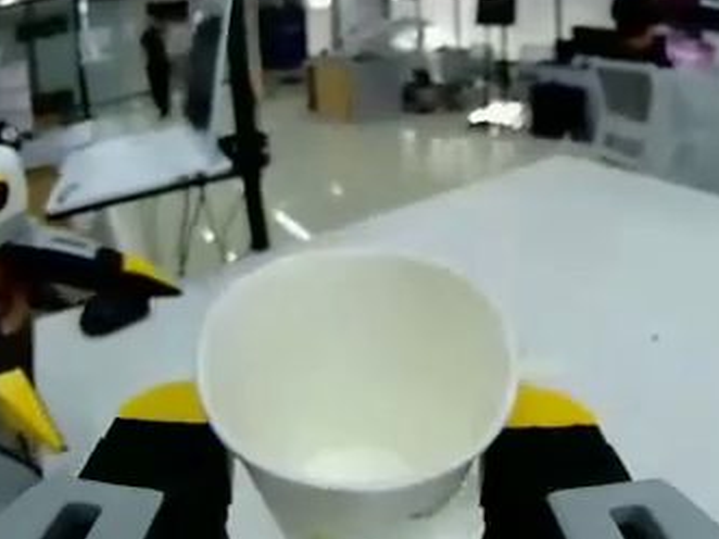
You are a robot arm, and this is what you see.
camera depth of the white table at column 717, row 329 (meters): 0.43
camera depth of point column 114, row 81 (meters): 5.43
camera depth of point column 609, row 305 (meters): 0.51
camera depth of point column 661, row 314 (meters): 0.48
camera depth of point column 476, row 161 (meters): 3.85
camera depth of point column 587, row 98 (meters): 3.65
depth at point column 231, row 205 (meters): 3.28
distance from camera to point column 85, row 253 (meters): 0.30
